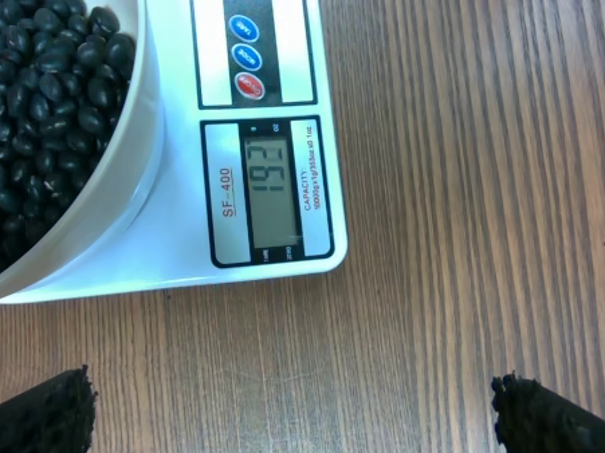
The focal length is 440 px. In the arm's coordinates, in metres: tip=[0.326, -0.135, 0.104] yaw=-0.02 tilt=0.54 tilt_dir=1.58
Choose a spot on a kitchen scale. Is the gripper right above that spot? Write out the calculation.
Kitchen scale: at (240, 220)
Going straight down, the gripper lands at: (307, 330)
Offset right in the picture ~ -0.031 m
Offset up in the picture ~ 0.051 m
Picture right, in the arm's axes = (cos(yaw), sin(yaw)) = (cos(-0.02), sin(-0.02)) = (1.000, -0.020)
Picture up, in the arm's axes = (-sin(yaw), cos(yaw)) = (0.020, 1.000)
Move = offset right * picture right + offset up * picture up = -0.031 * (1.000, -0.020) + 0.051 * (0.020, 1.000) = (-0.030, 0.052) m
Target = tip + move = (0.326, -0.135) + (-0.030, 0.052) = (0.296, -0.083) m
Length of the move = sqrt((-0.030)**2 + 0.052**2) = 0.060 m
Lined up (within 0.02 m)? 0.060 >= 0.02, so no
